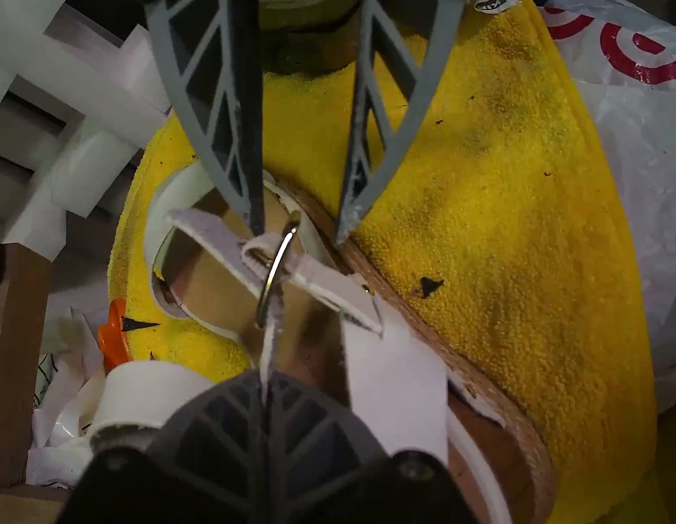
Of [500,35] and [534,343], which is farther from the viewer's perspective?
[500,35]

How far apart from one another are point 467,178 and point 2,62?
2.550 feet

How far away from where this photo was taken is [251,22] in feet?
0.369

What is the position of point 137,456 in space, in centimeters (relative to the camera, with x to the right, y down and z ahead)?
(-3.5, 3.5, 6.8)

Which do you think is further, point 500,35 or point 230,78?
point 500,35

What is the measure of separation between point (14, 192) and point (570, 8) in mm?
1211

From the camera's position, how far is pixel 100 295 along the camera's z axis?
1060 mm

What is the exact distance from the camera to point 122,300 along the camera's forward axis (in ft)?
1.024

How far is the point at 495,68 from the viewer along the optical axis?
19.6cm

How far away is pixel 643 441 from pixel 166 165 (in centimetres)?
30.8

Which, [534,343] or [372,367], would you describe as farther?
[534,343]

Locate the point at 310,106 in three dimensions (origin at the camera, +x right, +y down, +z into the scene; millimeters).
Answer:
(-13, -87, 232)

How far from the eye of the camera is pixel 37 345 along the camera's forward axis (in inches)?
9.16

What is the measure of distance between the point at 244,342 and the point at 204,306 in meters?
0.045

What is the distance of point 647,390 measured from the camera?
0.404 ft

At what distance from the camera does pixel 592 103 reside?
0.526 ft

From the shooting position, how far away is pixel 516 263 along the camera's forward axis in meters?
0.149
